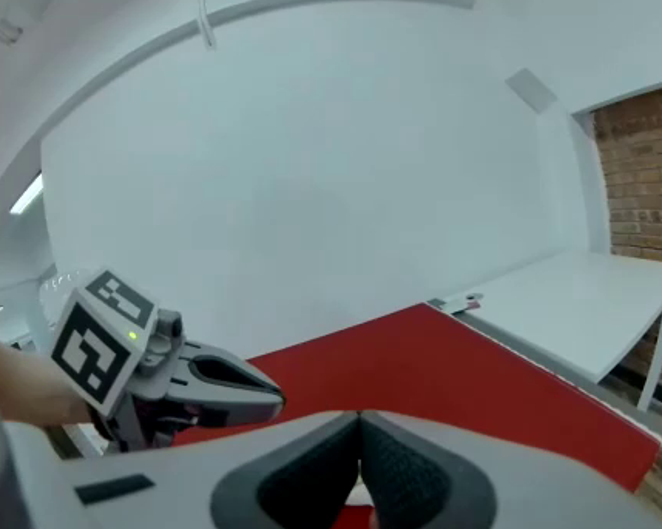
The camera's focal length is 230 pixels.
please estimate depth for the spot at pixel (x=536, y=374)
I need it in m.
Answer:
0.318 meters.
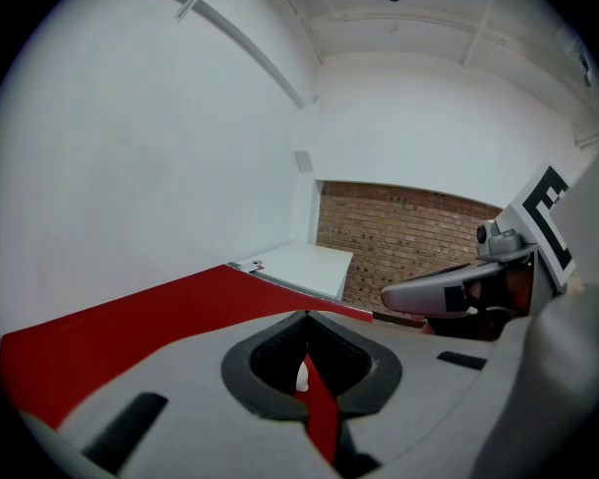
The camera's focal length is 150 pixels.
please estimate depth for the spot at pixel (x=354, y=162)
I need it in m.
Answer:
1.288 meters.
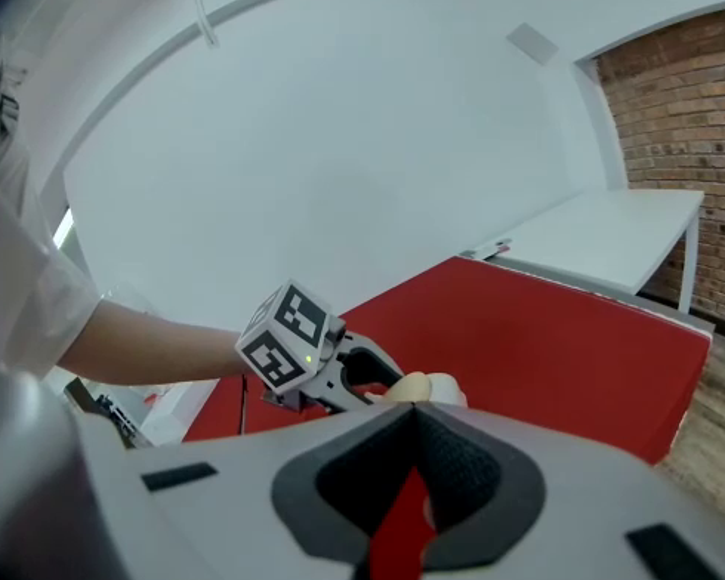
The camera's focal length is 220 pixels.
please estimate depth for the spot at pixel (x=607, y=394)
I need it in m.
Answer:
0.153 meters.
